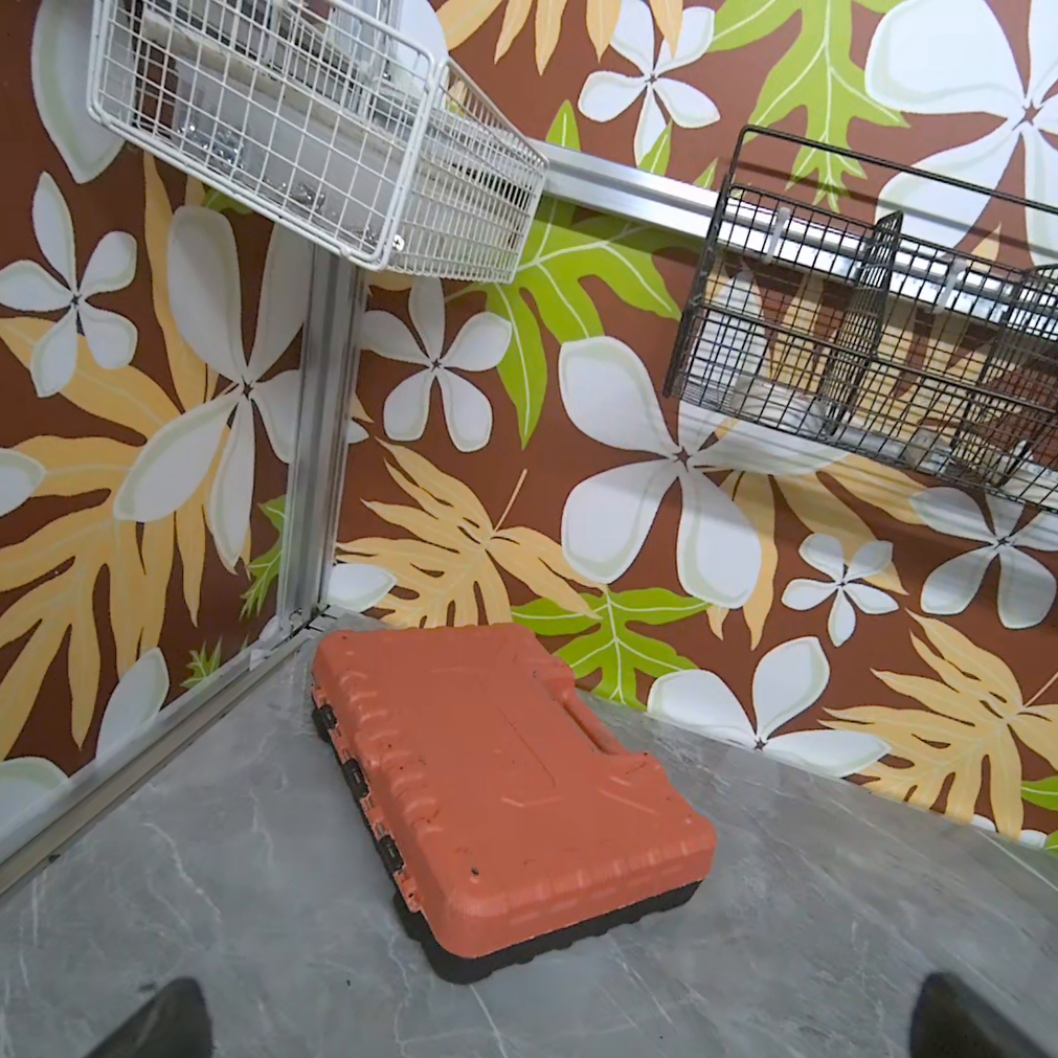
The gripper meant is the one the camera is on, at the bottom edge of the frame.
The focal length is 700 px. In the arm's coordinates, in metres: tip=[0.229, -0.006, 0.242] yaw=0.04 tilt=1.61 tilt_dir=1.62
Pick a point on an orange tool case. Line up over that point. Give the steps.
Orange tool case: at (537, 834)
Where the gripper would land: below the image
Error right in the image: about 0.044 m
Error up in the image: about 0.254 m
Image right, in the arm's axes = (cos(yaw), sin(yaw)) = (cos(0.04), sin(0.04)) = (0.999, 0.040)
Image up, in the arm's axes = (-sin(yaw), cos(yaw)) = (-0.040, 0.999)
Move = error right * image right + error up * image up = 0.044 * (0.999, 0.040) + 0.254 * (-0.040, 0.999) = (0.034, 0.256) m
Target = tip + move = (0.229, -0.006) + (0.034, 0.256) = (0.263, 0.250) m
Length of the move = sqrt(0.034^2 + 0.256^2) = 0.258 m
Already lined up (within 0.02 m)? 0.258 >= 0.02, so no
